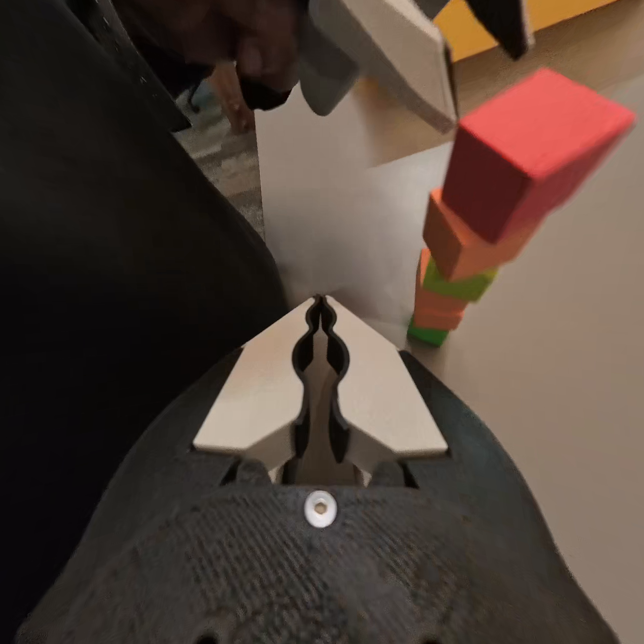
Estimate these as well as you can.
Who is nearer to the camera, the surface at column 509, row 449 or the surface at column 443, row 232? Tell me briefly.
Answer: Should be the surface at column 443, row 232.
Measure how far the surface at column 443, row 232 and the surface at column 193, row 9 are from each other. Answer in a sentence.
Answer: It comes to 16.7 centimeters.
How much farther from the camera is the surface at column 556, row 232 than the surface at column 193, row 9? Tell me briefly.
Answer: Estimated 7.2 centimeters.
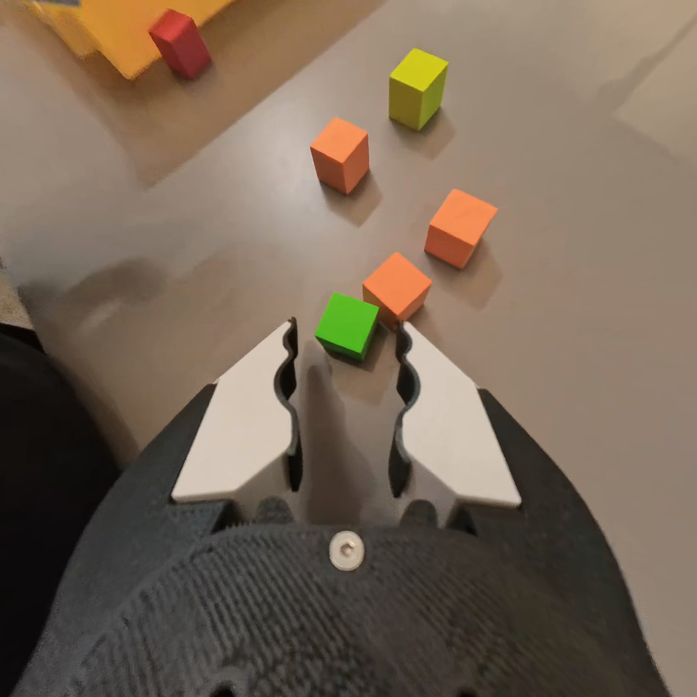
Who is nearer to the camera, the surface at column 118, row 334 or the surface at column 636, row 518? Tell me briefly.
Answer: Should be the surface at column 636, row 518.
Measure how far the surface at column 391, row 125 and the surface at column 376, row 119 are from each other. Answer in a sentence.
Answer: It comes to 1.3 centimeters.
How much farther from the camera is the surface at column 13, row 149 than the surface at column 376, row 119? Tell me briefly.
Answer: Estimated 3.5 centimeters.
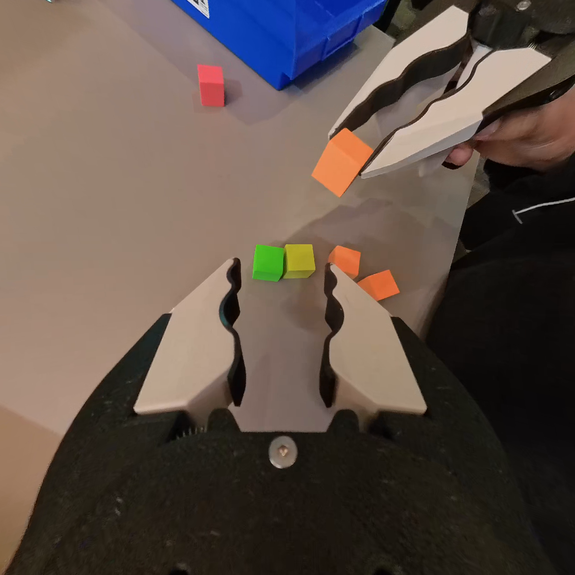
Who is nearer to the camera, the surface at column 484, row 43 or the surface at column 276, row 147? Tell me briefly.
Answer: Should be the surface at column 484, row 43.
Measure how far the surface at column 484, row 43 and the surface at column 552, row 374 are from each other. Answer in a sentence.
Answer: It comes to 22.1 centimeters.
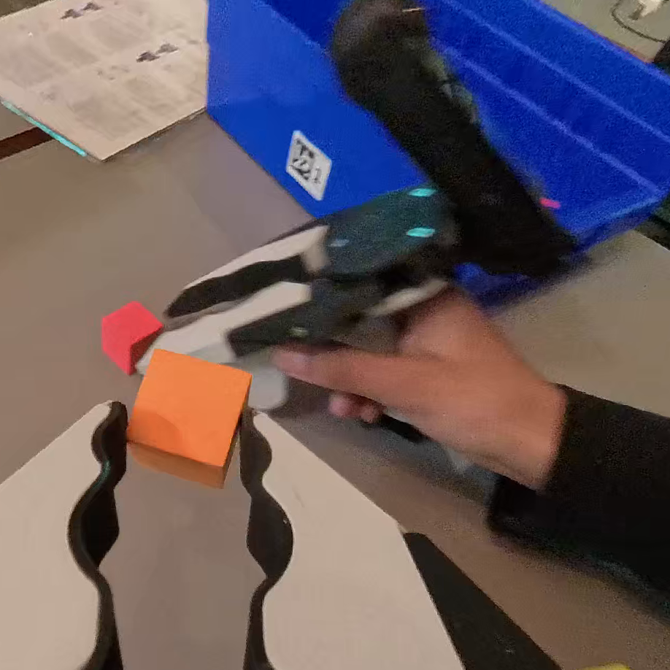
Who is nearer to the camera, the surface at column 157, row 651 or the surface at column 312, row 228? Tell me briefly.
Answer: Should be the surface at column 157, row 651.
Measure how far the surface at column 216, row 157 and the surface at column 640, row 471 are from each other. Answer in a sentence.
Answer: It comes to 36.9 centimeters.
